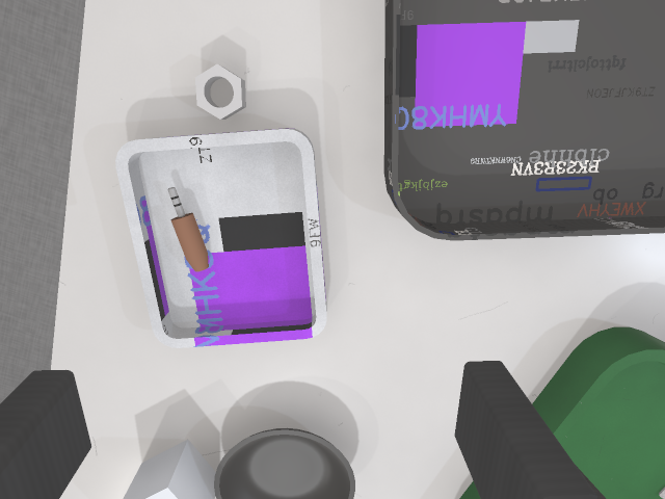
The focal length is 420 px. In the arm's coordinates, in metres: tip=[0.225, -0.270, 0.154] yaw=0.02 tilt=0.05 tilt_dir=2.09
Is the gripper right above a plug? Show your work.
Plug: at (188, 235)
Where the gripper would land: (299, 261)
Gap right in the picture ≈ -0.050 m
Gap up in the picture ≈ 0.016 m
Picture right, in the arm's axes = (cos(yaw), sin(yaw)) = (cos(0.02), sin(0.02)) = (1.000, 0.020)
Picture up, in the arm's axes = (-sin(yaw), cos(yaw)) = (-0.020, 1.000)
Move = gap right × picture right + gap up × picture up = -0.050 × (1.000, 0.020) + 0.016 × (-0.020, 1.000) = (-0.050, 0.015) m
Target = tip + move = (0.225, -0.270) + (-0.050, 0.015) = (0.175, -0.255) m
Distance to move = √((-0.050)² + 0.015²) = 0.052 m
Lined up (within 0.02 m)? 0.052 ≥ 0.02, so no
